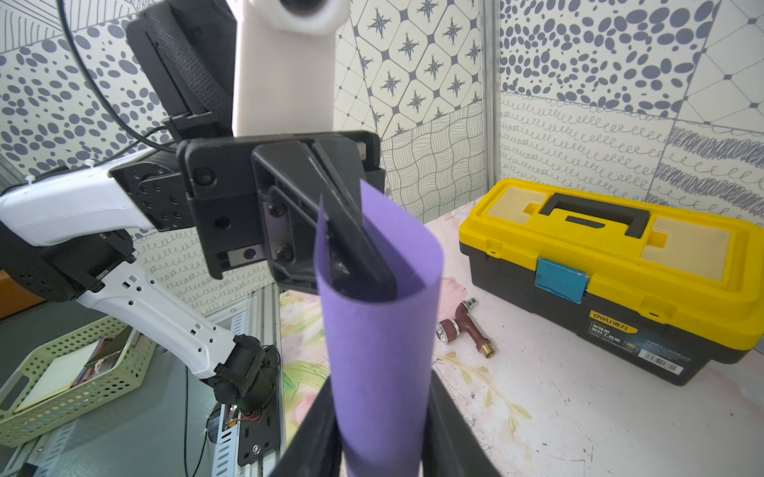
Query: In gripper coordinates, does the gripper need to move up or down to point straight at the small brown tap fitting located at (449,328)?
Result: down
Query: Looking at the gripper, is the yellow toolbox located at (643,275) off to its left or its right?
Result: right
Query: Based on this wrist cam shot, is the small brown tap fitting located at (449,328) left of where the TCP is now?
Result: no
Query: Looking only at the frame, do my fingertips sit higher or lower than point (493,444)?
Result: higher
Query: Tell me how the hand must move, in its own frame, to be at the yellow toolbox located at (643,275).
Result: right by 12.9 inches, down by 4.1 inches and forward by 8.4 inches
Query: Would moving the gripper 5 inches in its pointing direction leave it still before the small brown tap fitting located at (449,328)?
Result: yes
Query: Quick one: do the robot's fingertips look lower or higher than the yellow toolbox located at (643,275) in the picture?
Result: lower
